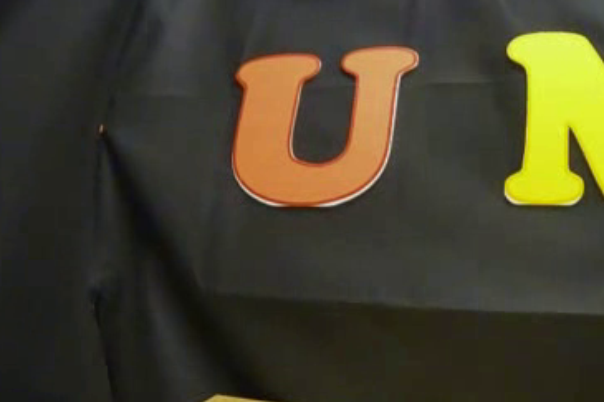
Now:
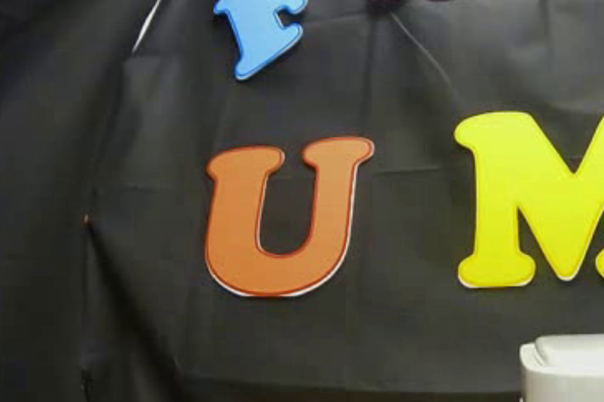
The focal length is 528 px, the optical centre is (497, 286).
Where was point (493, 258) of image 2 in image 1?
[542, 176]
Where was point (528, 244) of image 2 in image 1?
[578, 163]
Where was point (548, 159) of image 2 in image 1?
[603, 82]
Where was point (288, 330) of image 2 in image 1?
[321, 242]
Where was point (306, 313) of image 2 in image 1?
[341, 225]
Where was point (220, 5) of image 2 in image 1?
out of view
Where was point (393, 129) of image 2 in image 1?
[440, 42]
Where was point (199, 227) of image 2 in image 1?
[226, 135]
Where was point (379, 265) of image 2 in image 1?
[421, 178]
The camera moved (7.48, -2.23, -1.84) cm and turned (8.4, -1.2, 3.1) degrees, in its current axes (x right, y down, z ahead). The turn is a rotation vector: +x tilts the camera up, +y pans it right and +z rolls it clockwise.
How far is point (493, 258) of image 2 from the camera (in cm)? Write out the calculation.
Match in image 1: (542, 176)
Lens distortion: too large to triangulate
Estimated depth ≈ 71.4 cm
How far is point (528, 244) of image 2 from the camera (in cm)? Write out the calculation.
Match in image 1: (578, 163)
Lens distortion: too large to triangulate
Estimated depth ≈ 71.2 cm
